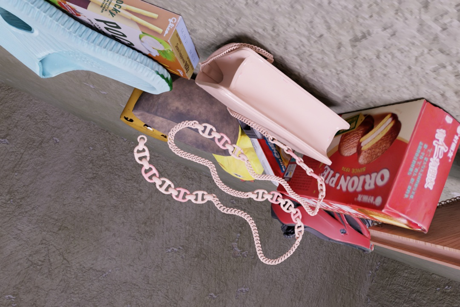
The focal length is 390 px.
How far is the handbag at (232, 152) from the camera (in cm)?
42.4
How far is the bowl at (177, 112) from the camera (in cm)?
59.8
